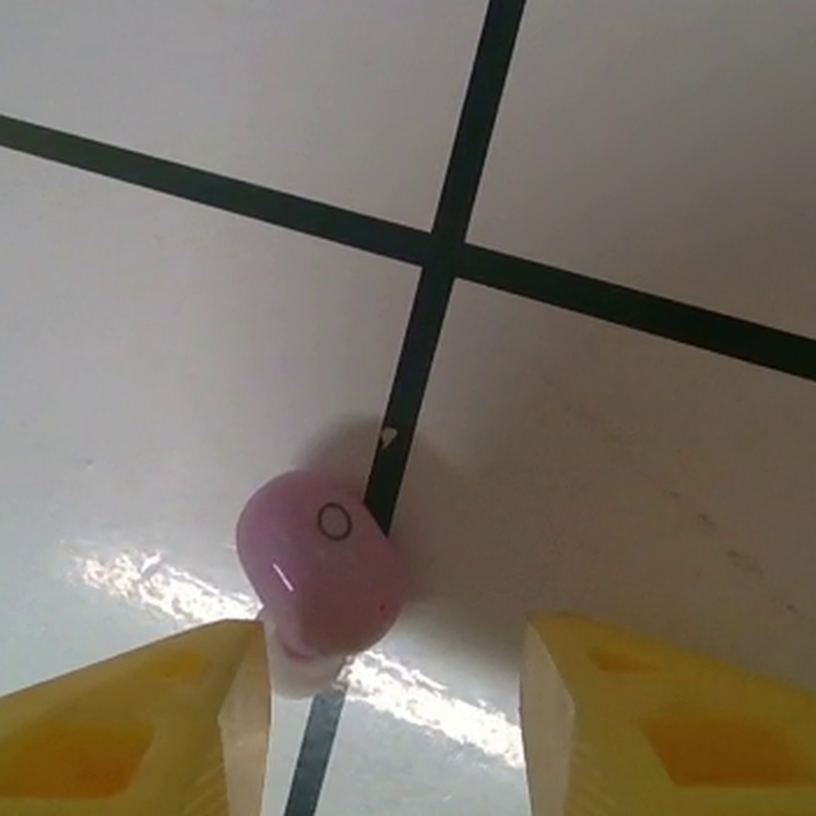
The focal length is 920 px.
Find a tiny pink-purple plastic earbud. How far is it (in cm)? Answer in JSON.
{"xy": [321, 566], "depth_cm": 10.1}
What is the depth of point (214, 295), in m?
0.113
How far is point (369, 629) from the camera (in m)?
0.103
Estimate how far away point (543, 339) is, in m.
0.099
